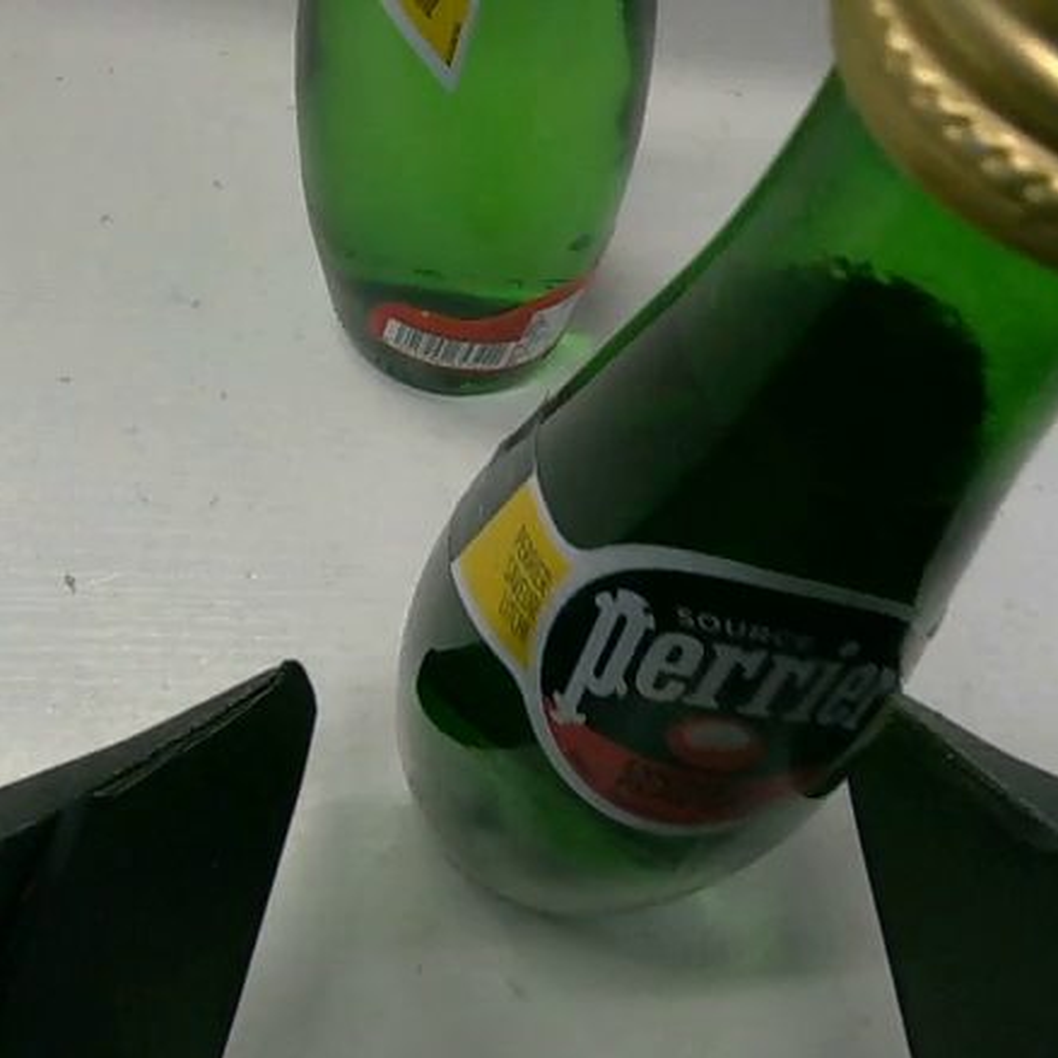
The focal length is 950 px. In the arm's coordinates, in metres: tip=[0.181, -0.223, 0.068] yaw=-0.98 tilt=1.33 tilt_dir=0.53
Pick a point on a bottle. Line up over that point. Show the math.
Bottle: pixel (466, 126)
Spot straight below the gripper: (573, 696)
Offset right in the picture ≈ -0.028 m
Offset up in the picture ≈ 0.092 m
Picture right, in the arm's axes = (cos(yaw), sin(yaw)) = (cos(-0.98), sin(-0.98)) = (0.557, -0.830)
Picture up, in the arm's axes = (-sin(yaw), cos(yaw)) = (0.830, 0.557)
Move = offset right × picture right + offset up × picture up = -0.028 × (0.557, -0.830) + 0.092 × (0.830, 0.557) = (0.061, 0.074) m
Target = tip + move = (0.181, -0.223) + (0.061, 0.074) = (0.242, -0.149) m
Length of the move = √(0.061² + 0.074²) = 0.096 m
Lined up to begin with (within 0.02 m)? 0.096 ≥ 0.02, so no
